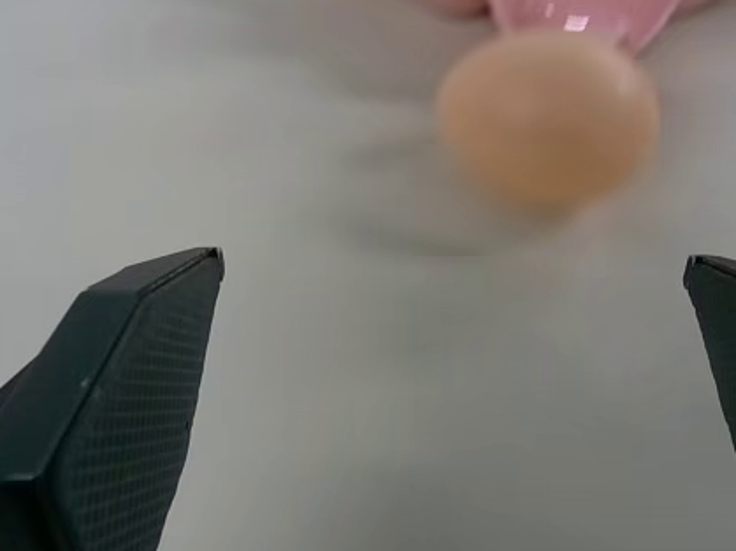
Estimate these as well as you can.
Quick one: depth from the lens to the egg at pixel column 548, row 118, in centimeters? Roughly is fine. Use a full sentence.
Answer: From where the picture was taken, the egg at pixel column 548, row 118 is about 14 cm away.
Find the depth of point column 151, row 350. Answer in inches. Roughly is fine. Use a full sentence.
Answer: Relative to the camera, point column 151, row 350 sits at a depth of 3 in.
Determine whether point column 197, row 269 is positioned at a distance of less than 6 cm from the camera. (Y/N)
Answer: N
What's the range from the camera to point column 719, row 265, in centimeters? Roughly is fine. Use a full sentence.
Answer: The camera sees point column 719, row 265 at a depth of 9 cm.
